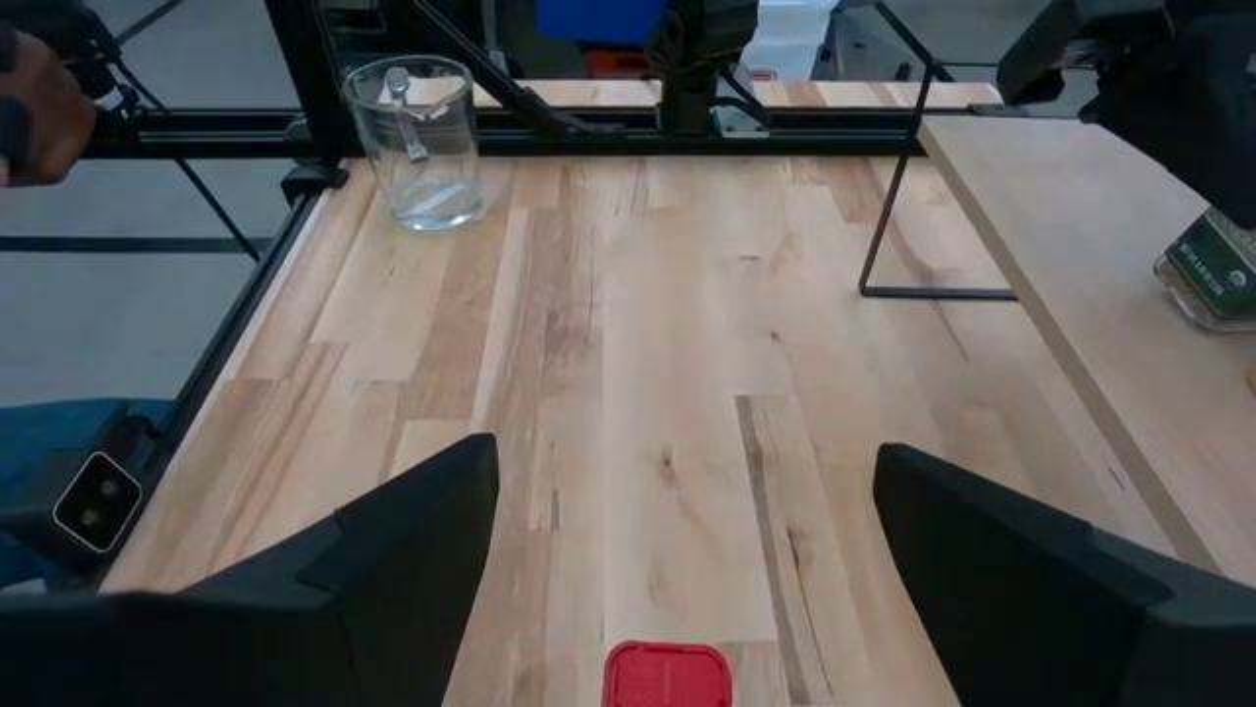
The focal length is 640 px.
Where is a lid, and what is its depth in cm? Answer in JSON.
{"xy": [660, 674], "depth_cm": 23.9}
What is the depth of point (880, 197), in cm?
62.1
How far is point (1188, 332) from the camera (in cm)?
27.8
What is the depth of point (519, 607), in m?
0.338
